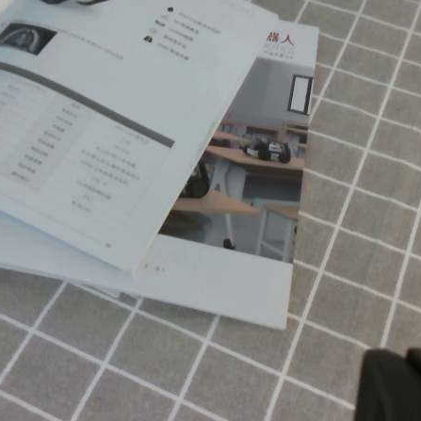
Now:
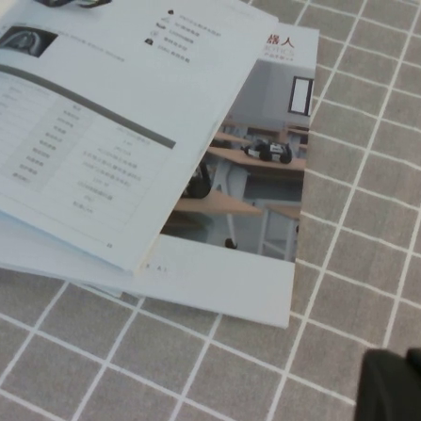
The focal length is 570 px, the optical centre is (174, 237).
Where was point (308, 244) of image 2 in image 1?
[306, 245]
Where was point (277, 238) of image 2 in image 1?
[275, 239]
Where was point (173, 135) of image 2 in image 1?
[172, 133]
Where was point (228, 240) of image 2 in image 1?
[226, 240]
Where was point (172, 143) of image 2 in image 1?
[171, 142]
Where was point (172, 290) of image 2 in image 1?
[171, 291]
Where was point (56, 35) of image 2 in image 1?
[54, 32]
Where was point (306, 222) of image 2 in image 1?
[304, 223]
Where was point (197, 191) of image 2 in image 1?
[195, 191]
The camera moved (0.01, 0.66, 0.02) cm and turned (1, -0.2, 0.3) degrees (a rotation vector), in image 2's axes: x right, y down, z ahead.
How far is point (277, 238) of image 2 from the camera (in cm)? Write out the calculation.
Same point in image 1: (275, 239)
Lens distortion: small
Corrected for the turn = (275, 239) rotated by (-1, 0.2, -0.3) degrees = (277, 248)
Shift in y = 248 − 238 = 10 px
Pixels from centre = 248 − 237 = 11 px
Depth = (focal length × move down − pixels from centre × move ahead) / shift = (570 × 0.66 − 11 × 0.02) / 10 = (376.2 − 0.22) / 10 = 375.98 / 10 = 37.6 cm
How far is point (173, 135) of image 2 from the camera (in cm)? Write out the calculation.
Same point in image 1: (172, 133)
Lens distortion: small
Corrected for the turn = (172, 133) rotated by (-1, 0.2, -0.3) degrees = (173, 143)
Shift in y = 143 − 135 = 8 px, too small to triangulate
Depth by eye ≈ 41.6 cm
